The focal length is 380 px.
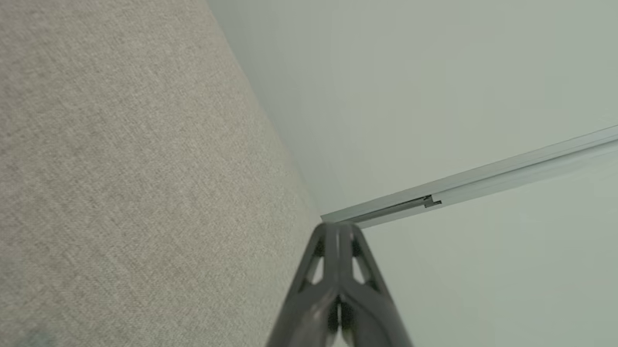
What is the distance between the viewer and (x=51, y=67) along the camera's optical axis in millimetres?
173

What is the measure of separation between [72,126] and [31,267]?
2.50 inches

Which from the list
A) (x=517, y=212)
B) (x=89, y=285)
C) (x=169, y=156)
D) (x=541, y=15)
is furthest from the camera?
(x=517, y=212)

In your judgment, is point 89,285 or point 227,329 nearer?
point 89,285

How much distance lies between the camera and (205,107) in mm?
271

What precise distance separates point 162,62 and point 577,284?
2.618 feet

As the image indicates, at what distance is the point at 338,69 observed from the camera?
629 millimetres

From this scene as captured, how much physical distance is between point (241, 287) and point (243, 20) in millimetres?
509

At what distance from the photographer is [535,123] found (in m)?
0.595

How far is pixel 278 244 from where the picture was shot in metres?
0.293

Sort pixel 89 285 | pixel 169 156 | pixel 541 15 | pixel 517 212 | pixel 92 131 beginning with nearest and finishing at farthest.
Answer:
pixel 89 285 → pixel 92 131 → pixel 169 156 → pixel 541 15 → pixel 517 212

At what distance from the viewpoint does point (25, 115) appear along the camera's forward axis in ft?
0.505

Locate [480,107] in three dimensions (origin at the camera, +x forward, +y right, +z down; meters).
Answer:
(0.602, 0.279, -0.108)

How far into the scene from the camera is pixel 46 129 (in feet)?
0.523

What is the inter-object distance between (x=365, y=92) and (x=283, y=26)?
0.165m

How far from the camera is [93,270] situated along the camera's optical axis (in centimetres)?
15.4

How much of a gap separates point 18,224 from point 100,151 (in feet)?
0.164

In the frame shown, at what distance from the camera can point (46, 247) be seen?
142mm

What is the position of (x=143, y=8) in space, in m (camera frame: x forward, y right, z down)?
(0.251, -0.102, -0.102)

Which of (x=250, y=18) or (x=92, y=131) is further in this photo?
(x=250, y=18)

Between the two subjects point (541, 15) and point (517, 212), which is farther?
point (517, 212)

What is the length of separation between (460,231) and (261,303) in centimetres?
55.1

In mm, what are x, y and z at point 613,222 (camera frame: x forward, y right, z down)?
(615, 545, 85)
